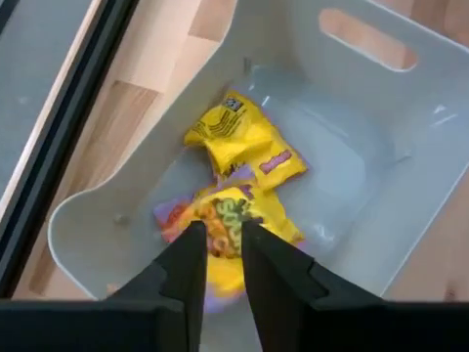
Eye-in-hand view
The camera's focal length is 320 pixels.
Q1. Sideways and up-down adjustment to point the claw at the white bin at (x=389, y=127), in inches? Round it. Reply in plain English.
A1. Aiming the tool tip at the white bin without moving forward requires 5 in to the right and 1 in up.

